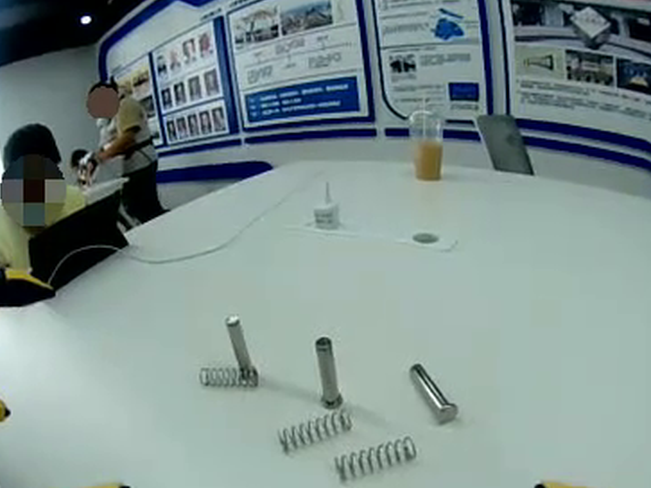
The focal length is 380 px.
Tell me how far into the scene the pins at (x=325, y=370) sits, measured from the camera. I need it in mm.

254 mm

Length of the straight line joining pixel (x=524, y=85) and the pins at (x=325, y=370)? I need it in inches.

82.7 in

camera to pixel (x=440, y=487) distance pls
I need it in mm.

187 mm

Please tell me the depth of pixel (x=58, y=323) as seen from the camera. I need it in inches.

17.8 in

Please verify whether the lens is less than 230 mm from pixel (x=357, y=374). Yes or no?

No

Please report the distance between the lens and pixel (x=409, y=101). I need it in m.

2.192 m

